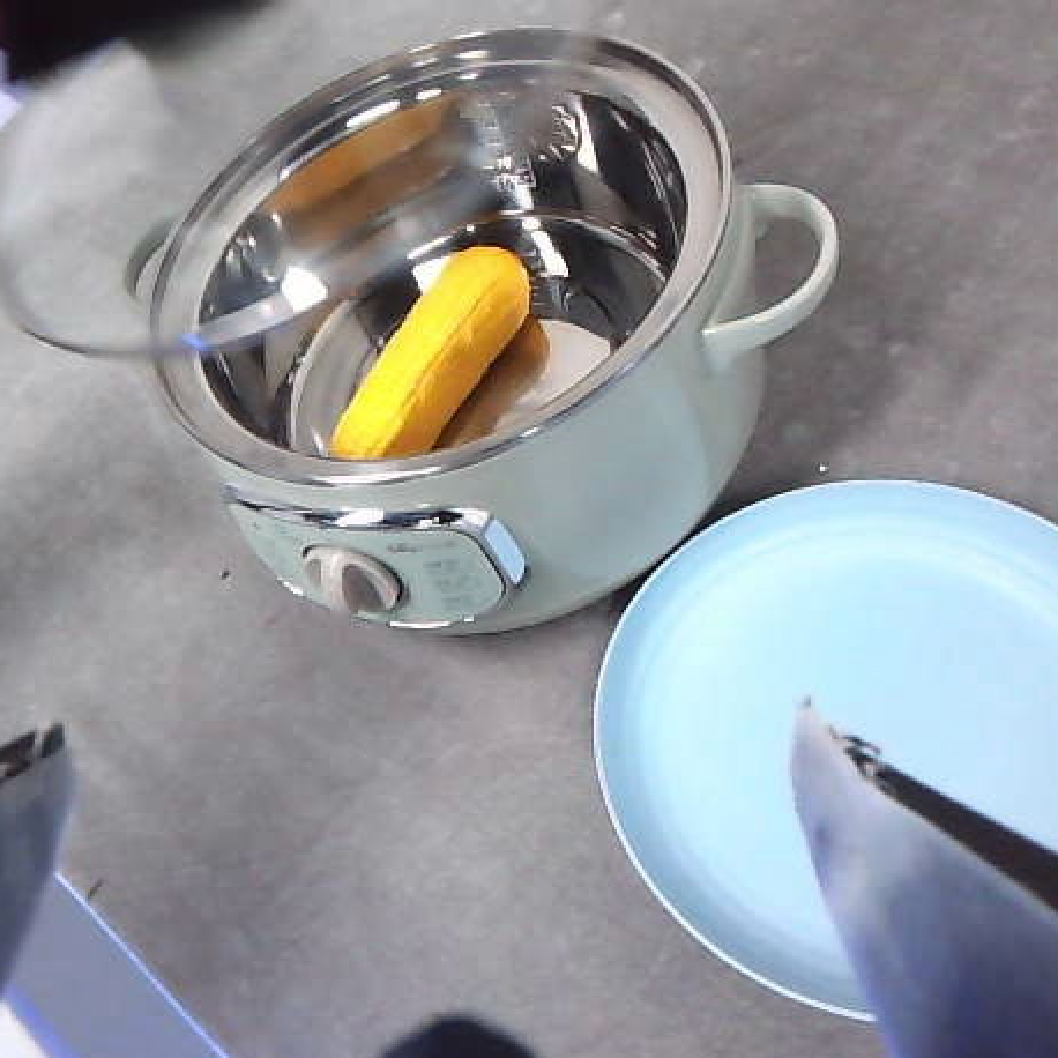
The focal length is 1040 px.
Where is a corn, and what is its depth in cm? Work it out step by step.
Location: (465, 317)
Edges: (395, 335), (470, 389)
Apparent span = sqrt((470 - 395)**2 + (389 - 335)**2) = 92 px
True span ~ 4.0 cm
Distance from the camera = focal length * true span / apparent span = 1040 * 4.0 / 92 = 45.2 cm
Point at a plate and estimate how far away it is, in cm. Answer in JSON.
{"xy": [948, 624], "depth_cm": 39.6}
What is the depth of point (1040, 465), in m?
0.42
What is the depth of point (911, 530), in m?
0.41
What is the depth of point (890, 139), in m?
0.54
